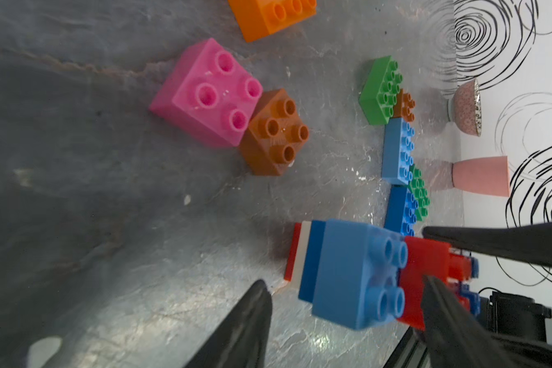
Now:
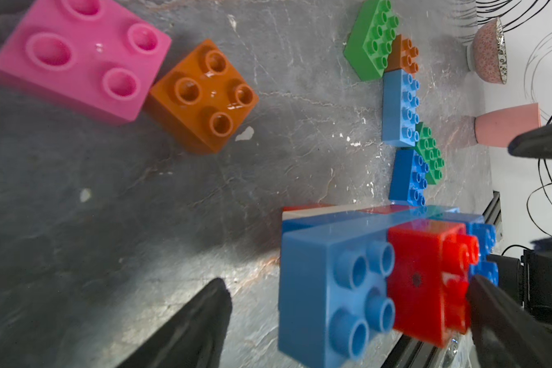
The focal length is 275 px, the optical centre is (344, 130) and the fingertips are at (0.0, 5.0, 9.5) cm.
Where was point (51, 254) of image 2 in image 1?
[162, 243]
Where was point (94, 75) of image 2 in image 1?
[222, 112]
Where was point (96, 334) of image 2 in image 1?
[181, 314]
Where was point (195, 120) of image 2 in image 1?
[273, 149]
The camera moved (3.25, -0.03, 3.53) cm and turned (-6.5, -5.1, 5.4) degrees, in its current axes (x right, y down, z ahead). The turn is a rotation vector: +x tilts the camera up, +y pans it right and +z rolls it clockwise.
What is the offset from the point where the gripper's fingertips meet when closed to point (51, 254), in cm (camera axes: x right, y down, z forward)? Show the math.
Match in image 1: (162, 243)
Lens distortion: small
Corrected for the turn = (162, 243) rotated by (6.5, 5.1, -5.4) degrees = (210, 217)
Shift in x = 210 − 51 = 159 px
Pixels from centre = 210 − 344 = -134 px
Depth = (focal length × move right − pixels from centre × move ahead) ÷ shift = (275 × 3.25 − (-134) × 3.53) ÷ 159 = (893.75 − (-473.02)) ÷ 159 = 1366.77 ÷ 159 = 8.6 cm
Right of the camera ≈ -9.2 cm
Down from the camera ≈ 3.7 cm
From the fingertips = (right, down, depth) − fingertips = (-9.2, 3.7, 8.6) − (0.0, 5.0, 9.5) = (-9.2, -1.3, -0.9) cm
Would the fingertips close on that exact spot? no
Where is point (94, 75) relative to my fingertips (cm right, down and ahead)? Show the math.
Match in image 1: (222, 112)
Lens distortion: small
Corrected for the turn = (222, 112) rotated by (6.5, 5.1, -5.4) degrees = (246, 92)
Shift in x = 246 − 94 = 152 px
Pixels from centre = 246 − 344 = -98 px
Depth = (focal length × move right − pixels from centre × move ahead) ÷ shift = (275 × 3.25 − (-98) × 3.53) ÷ 152 = (893.75 − (-345.94)) ÷ 152 = 1239.69 ÷ 152 = 8.2 cm
Right of the camera = (x − centre x) × depth ÷ focal length = (94 − 344) × 8.2 ÷ 275 = -7.5 cm
Down from the camera = (y − centre y) × depth ÷ focal length = (75 − 130) × 8.2 ÷ 275 = -1.6 cm
From the fingertips = (right, down, depth) − fingertips = (-7.5, -1.6, 8.2) − (0.0, 5.0, 9.5) = (-7.5, -6.6, -1.3) cm
Would the fingertips close on that exact spot? no
